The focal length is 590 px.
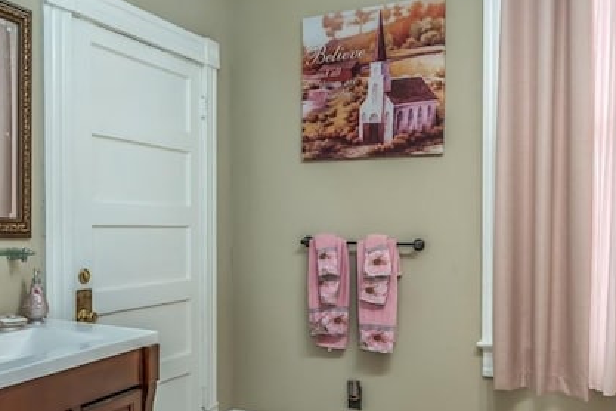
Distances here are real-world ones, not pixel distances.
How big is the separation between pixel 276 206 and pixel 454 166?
912 millimetres

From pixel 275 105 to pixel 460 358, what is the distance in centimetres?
153

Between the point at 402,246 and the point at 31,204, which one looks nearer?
the point at 31,204

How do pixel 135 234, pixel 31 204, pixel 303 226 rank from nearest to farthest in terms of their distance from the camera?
pixel 31 204
pixel 135 234
pixel 303 226

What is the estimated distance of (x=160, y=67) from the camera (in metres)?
2.64

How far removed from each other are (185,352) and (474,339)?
1.35m

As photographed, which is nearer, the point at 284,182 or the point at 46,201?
the point at 46,201

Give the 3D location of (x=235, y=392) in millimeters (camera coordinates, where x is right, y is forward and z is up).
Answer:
(-392, 3119, -1011)

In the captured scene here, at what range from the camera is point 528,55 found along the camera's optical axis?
8.15ft

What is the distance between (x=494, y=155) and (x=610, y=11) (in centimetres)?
69

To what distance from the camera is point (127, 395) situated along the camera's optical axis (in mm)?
1673

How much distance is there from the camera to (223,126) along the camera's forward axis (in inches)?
122

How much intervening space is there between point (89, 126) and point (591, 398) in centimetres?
231

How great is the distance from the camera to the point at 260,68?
123 inches

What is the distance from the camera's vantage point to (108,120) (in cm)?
235

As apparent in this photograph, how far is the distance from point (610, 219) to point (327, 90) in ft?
4.52

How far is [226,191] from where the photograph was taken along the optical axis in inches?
123

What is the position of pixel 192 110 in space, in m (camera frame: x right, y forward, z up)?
(-0.56, 2.86, 0.46)

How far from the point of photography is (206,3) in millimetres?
2972

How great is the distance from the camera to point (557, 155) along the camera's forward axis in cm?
243

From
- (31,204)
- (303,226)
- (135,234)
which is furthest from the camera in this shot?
(303,226)

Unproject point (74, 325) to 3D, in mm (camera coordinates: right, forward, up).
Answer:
(-765, 1874, -394)

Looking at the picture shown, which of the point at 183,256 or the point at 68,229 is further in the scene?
the point at 183,256
